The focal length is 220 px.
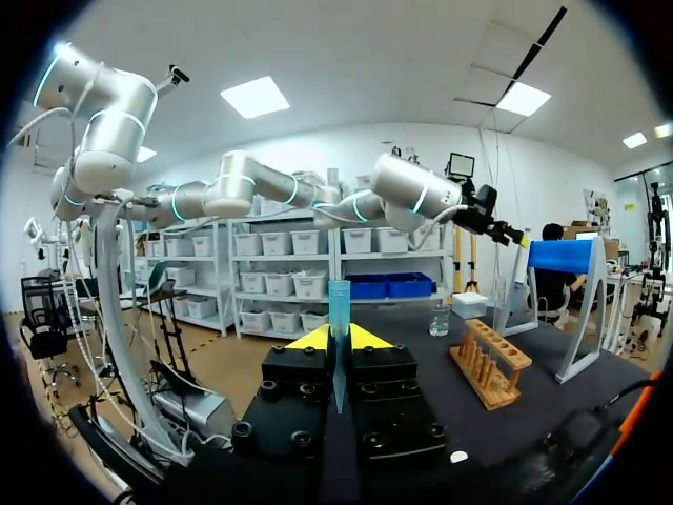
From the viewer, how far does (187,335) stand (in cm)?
210.5

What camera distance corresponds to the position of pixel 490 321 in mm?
593

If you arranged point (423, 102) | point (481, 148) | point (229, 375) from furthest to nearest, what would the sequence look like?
1. point (481, 148)
2. point (423, 102)
3. point (229, 375)

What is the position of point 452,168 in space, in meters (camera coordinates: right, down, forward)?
(0.991, -0.681, 1.708)

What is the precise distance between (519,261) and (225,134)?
11.080ft

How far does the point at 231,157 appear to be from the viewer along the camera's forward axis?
1.738 ft

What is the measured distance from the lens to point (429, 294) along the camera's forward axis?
1917 millimetres

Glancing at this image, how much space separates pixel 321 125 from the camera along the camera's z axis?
265.4cm

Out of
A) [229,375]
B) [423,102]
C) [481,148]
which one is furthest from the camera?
[481,148]

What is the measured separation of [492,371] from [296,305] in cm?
243.3

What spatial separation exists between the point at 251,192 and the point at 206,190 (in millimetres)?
141

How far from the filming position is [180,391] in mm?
678

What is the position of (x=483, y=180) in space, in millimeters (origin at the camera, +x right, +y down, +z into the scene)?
(1857, -851, 2378)

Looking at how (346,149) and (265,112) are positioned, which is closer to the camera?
(265,112)

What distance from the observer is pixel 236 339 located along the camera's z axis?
2.190 meters

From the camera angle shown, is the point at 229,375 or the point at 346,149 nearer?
the point at 229,375

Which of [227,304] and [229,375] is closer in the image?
[229,375]

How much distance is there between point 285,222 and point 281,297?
3.011 feet

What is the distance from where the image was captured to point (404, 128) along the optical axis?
253.7 centimetres

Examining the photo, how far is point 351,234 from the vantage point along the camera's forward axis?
6.878ft

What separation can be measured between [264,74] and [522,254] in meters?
2.314

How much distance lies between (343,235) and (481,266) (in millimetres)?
1754

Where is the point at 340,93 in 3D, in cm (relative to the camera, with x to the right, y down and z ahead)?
(-0.8, -162.6, 196.6)
